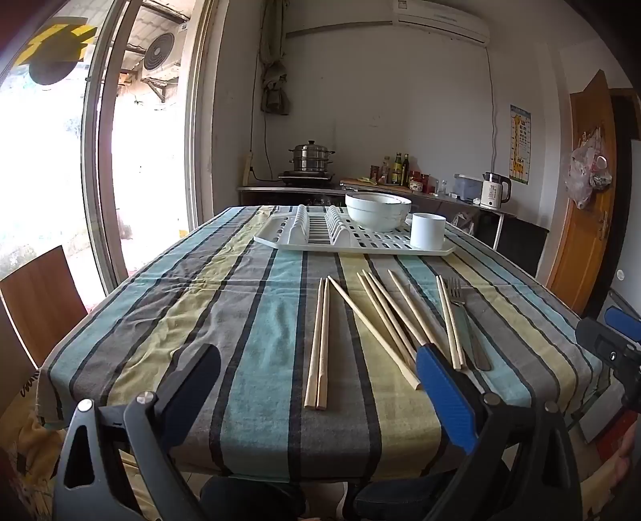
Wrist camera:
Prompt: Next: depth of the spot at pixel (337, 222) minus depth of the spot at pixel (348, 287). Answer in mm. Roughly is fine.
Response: The depth of the spot at pixel (337, 222) exceeds that of the spot at pixel (348, 287) by 222 millimeters.

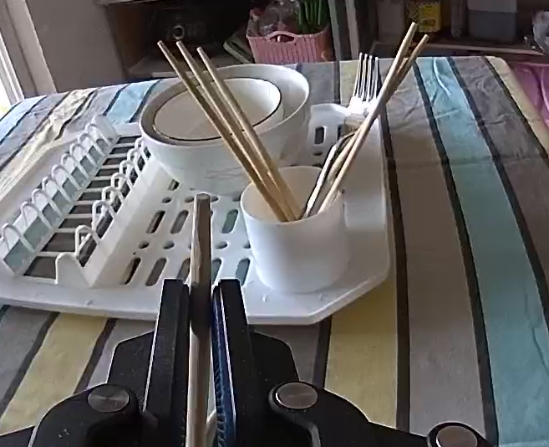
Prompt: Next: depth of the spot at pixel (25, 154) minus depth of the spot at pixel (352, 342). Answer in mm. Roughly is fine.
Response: The depth of the spot at pixel (25, 154) exceeds that of the spot at pixel (352, 342) by 272 millimeters.

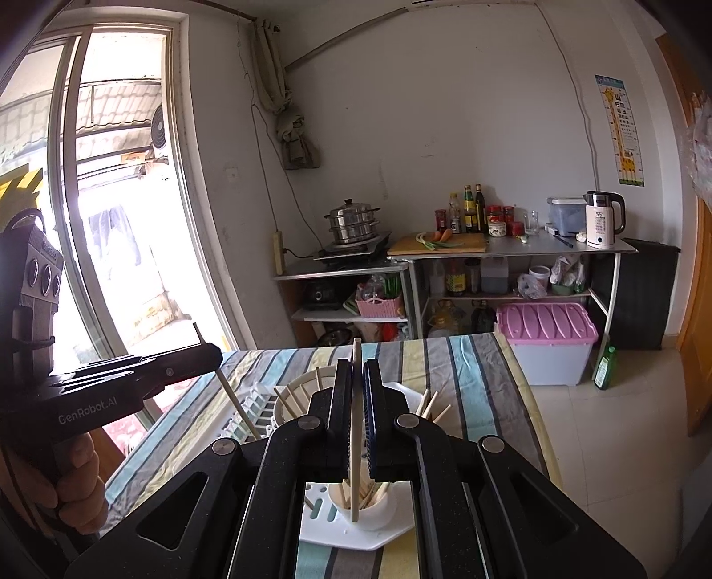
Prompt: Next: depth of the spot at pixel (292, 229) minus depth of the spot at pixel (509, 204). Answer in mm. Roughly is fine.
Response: The depth of the spot at pixel (292, 229) exceeds that of the spot at pixel (509, 204) by 319 millimeters.

